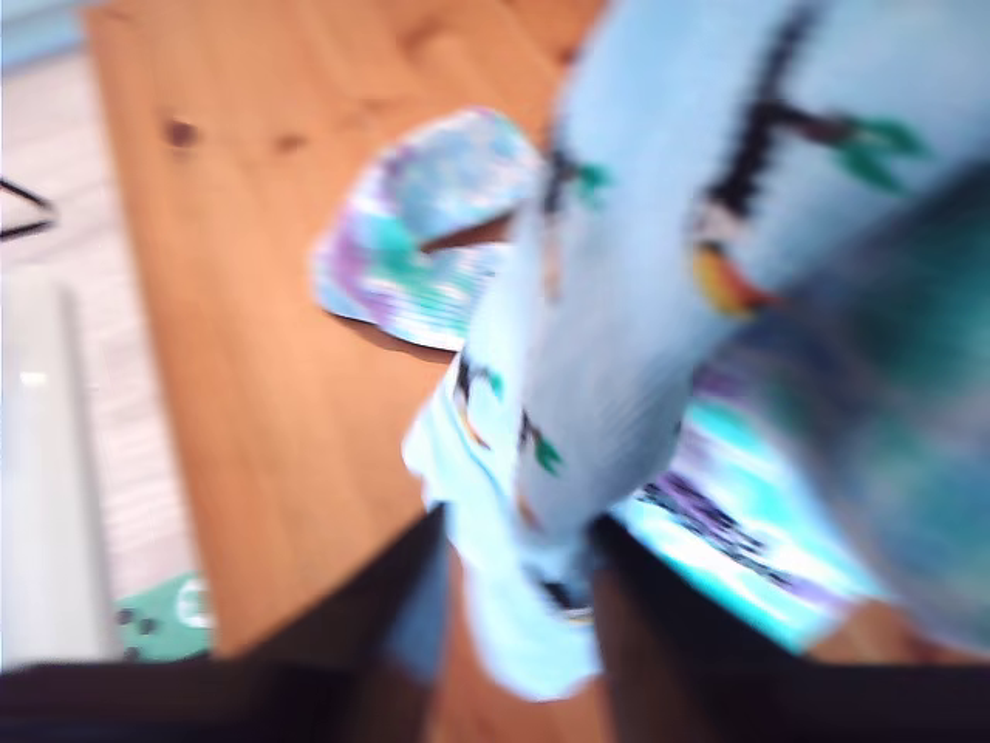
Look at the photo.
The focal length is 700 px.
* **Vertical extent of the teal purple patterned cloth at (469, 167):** 62 millimeters
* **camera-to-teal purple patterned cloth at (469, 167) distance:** 425 millimeters
